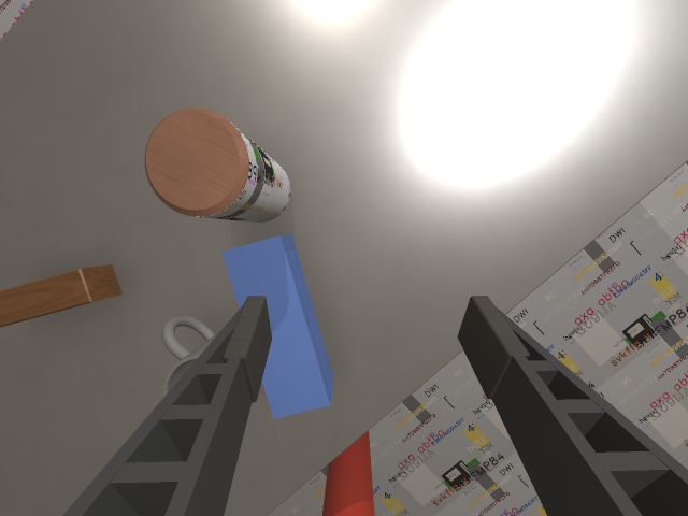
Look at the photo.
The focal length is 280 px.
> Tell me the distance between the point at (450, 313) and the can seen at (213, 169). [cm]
25.5
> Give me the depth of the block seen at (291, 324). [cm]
25.6
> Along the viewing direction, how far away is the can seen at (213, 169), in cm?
17.1
